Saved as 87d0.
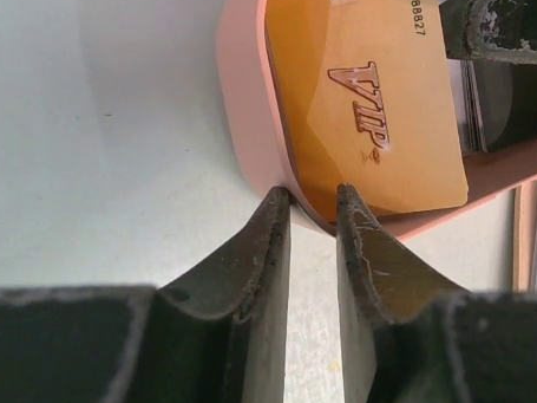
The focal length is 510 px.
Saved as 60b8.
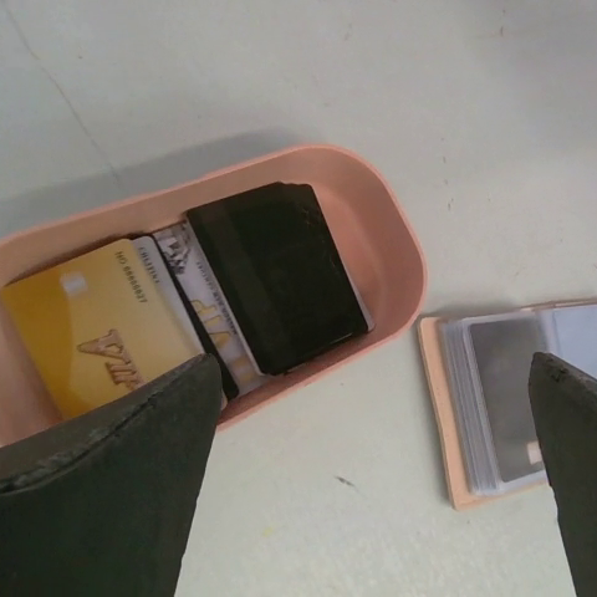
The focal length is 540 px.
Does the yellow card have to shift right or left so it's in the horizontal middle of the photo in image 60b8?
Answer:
right
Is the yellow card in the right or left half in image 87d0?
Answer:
right
